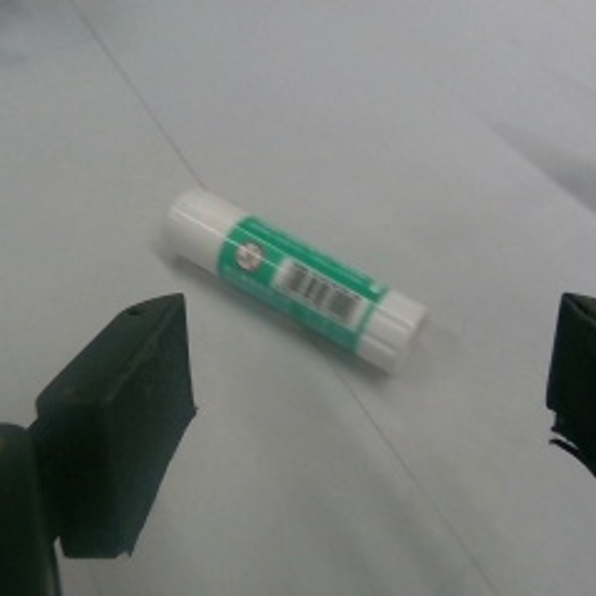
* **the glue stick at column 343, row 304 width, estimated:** 23 millimeters
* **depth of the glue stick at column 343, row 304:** 172 millimeters
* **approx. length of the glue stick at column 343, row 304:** 94 millimeters
